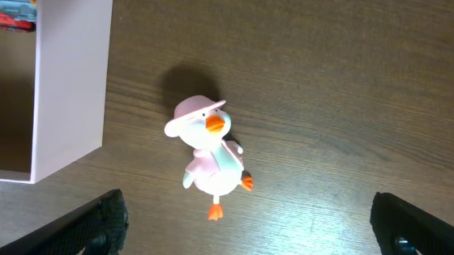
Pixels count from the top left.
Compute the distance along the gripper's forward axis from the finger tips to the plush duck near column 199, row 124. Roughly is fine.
0.15 m
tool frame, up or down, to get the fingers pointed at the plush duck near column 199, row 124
down
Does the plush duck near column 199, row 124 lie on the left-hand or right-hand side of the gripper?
left
